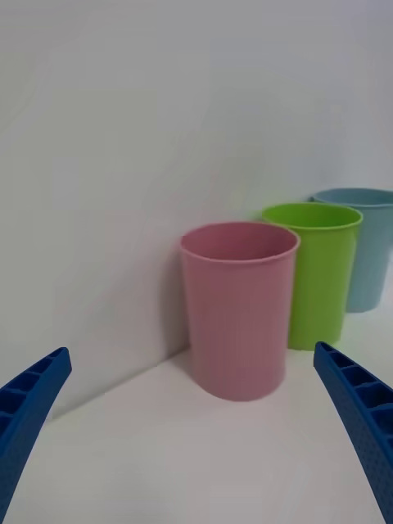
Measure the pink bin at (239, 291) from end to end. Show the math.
Real span: about 26.8 cm
Edges: (240, 222), (240, 400)
Span in the image = 400 - 222 = 178 px
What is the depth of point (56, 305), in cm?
41.3
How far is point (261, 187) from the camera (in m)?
0.58
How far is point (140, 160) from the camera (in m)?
0.42
